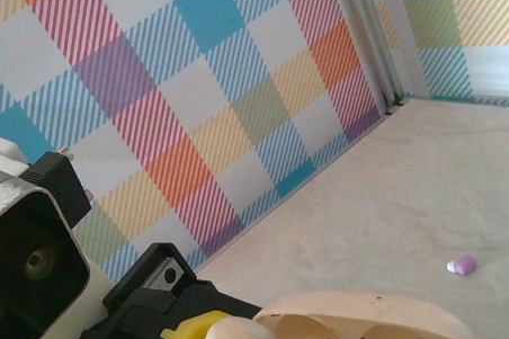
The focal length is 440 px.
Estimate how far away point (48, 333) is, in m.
0.14
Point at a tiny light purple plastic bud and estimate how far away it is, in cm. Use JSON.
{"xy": [461, 266], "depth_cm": 44.6}
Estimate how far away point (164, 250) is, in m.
0.18
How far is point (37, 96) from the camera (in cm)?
59.6
